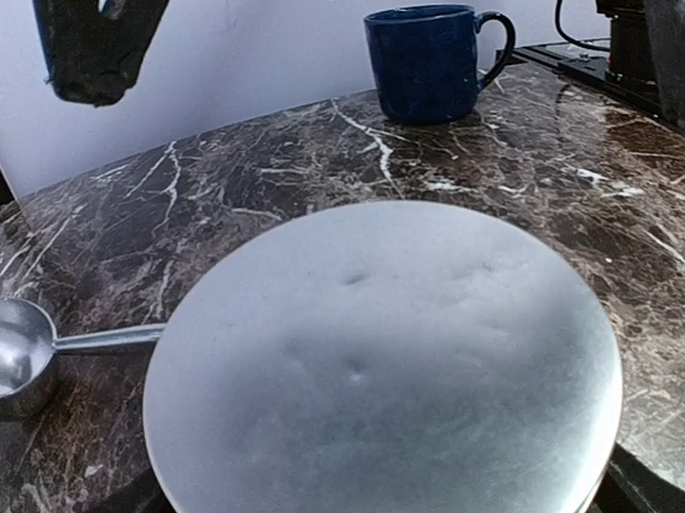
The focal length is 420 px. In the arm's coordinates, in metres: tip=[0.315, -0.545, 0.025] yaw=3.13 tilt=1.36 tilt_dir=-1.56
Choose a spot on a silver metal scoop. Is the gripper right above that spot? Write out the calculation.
Silver metal scoop: at (31, 345)
Going straight down, the gripper lands at: (393, 444)
Error right in the image ≈ -0.168 m
Error up in the image ≈ 0.037 m
Image right, in the arm's axes = (cos(yaw), sin(yaw)) = (cos(3.13), sin(3.13)) = (-1.000, 0.012)
Image up, in the arm's axes = (-sin(yaw), cos(yaw)) = (-0.012, -1.000)
Move = error right · image right + error up · image up = -0.168 · (-1.000, 0.012) + 0.037 · (-0.012, -1.000) = (0.168, -0.039) m
Goal = tip + move = (0.315, -0.545) + (0.168, -0.039) = (0.483, -0.584) m
Length of the move = √(0.168² + (-0.039)²) = 0.172 m
Lined up (within 0.02 m)? 0.172 ≥ 0.02, so no
